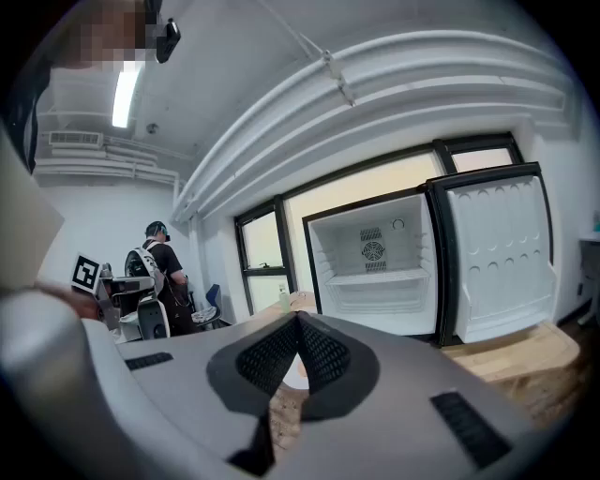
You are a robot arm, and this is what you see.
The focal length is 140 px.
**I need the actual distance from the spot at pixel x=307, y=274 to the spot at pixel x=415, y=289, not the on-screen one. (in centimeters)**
114.5 cm

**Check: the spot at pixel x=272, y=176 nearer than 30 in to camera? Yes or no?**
no

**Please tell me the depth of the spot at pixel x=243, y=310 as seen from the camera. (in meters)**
1.925 m

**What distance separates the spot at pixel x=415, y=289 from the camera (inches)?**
18.7 in

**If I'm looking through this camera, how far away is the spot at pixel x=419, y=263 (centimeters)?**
43.6 cm

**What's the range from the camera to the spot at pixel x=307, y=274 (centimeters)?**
153.6 cm

